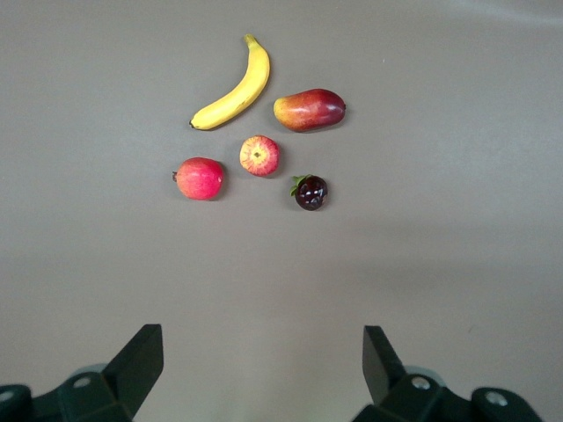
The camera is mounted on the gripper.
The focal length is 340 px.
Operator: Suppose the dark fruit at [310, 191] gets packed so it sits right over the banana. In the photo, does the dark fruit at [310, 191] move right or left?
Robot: Left
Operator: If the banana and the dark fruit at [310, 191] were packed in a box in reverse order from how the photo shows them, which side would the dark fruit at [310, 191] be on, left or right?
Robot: Left
